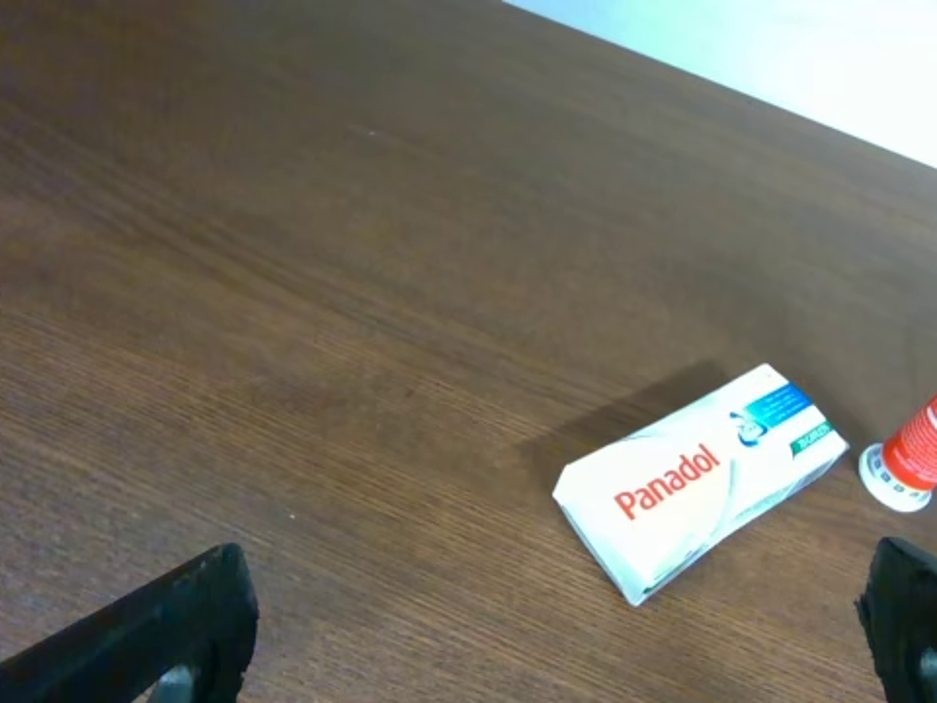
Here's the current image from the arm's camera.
For the next grasp on the white-and-blue Panadol carton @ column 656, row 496, shift left or shift right?
right

After a 2 inches push forward along its pointing axis, is the end effector still shy of the white-and-blue Panadol carton? True or false?
True

